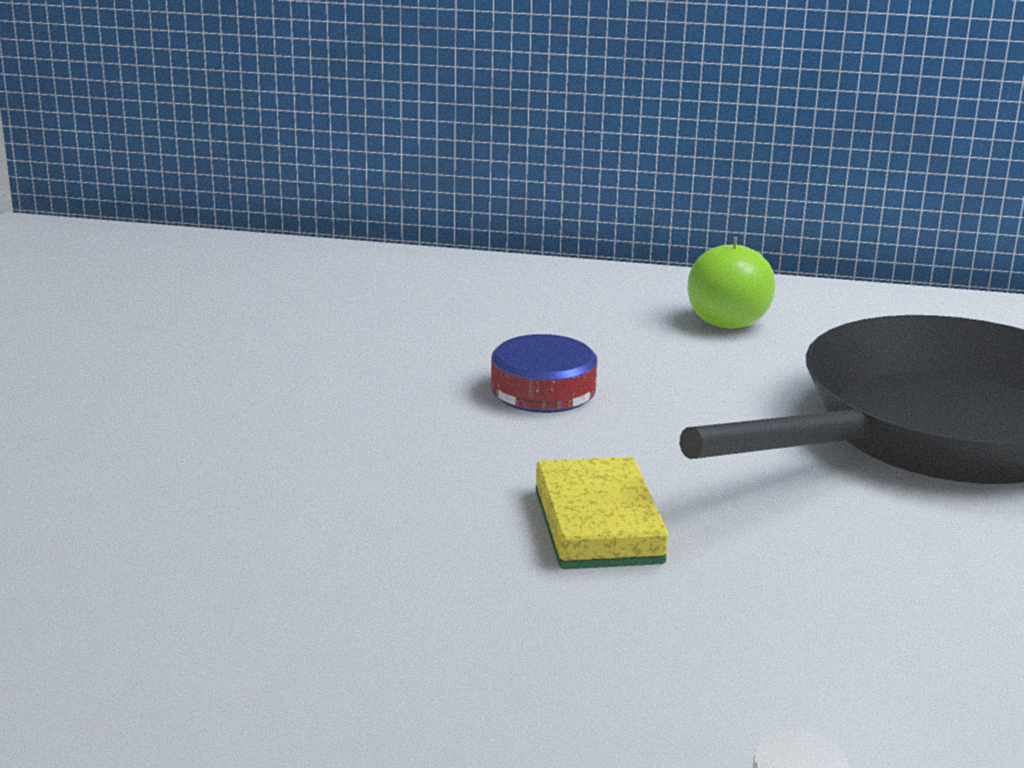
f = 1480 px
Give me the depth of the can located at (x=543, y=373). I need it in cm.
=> 114.6 centimeters.
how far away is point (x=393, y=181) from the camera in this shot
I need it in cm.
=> 152.9 centimeters.
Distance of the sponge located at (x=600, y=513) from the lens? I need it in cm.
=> 97.0 centimeters.
